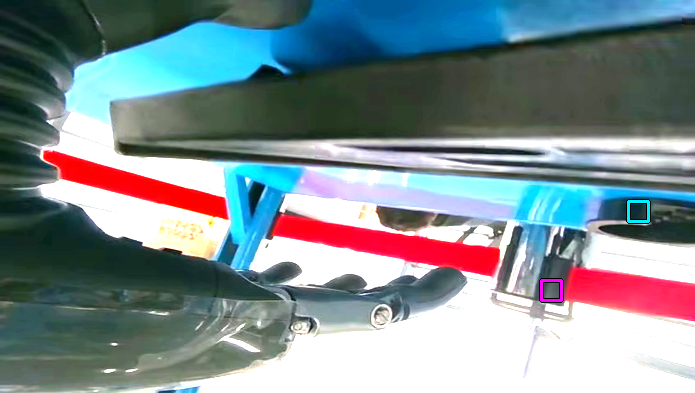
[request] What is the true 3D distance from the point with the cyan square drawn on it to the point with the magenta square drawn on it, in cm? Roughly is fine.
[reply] 27 cm.
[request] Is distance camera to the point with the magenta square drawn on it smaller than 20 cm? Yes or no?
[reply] No.
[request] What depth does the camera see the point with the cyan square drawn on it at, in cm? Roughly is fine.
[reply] 26 cm.
